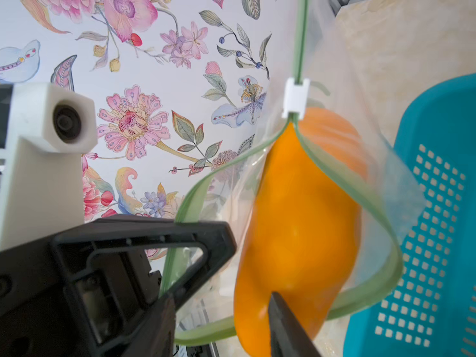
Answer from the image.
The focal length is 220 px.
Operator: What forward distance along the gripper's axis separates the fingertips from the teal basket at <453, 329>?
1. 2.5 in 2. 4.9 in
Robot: 1
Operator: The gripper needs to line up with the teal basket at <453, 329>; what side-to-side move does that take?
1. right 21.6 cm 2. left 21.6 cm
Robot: 1
